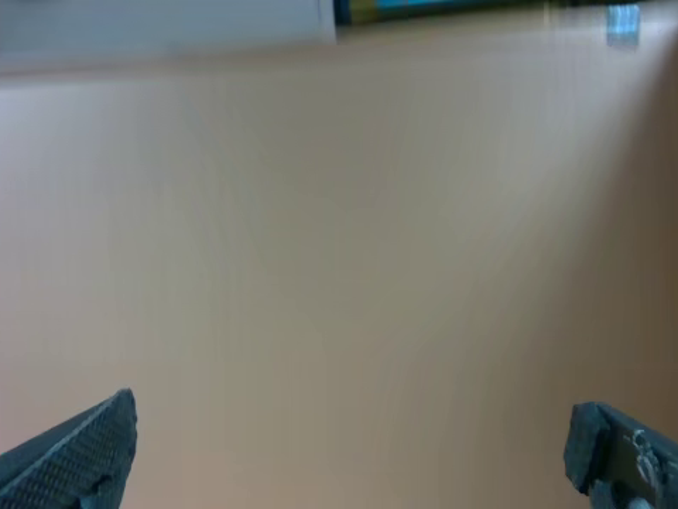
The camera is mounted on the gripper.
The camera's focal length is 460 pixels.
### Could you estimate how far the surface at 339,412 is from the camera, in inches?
27 in

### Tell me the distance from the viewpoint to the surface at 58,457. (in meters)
0.07 m

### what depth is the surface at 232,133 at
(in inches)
27 in

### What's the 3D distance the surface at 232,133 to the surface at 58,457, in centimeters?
66 cm

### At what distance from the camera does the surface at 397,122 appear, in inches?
27 in

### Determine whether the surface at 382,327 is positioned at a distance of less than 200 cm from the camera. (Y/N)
Y

